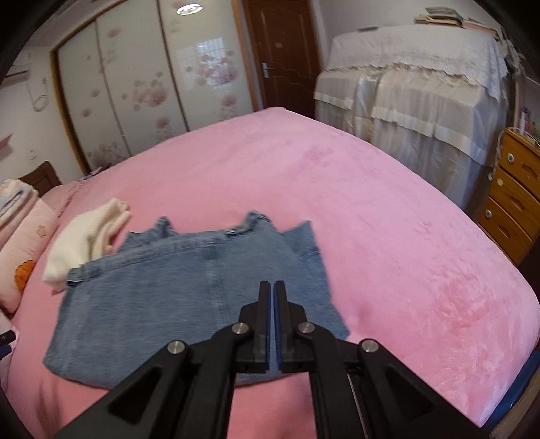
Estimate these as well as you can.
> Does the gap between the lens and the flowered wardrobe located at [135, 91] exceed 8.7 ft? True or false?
false
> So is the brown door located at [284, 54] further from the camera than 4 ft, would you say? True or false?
true
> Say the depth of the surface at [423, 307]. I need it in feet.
0.7 ft
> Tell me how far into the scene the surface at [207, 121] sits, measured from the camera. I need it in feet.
5.9 ft
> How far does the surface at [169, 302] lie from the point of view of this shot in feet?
0.9 ft
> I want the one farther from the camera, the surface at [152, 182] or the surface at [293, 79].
the surface at [293, 79]
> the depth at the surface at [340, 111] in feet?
4.4 ft
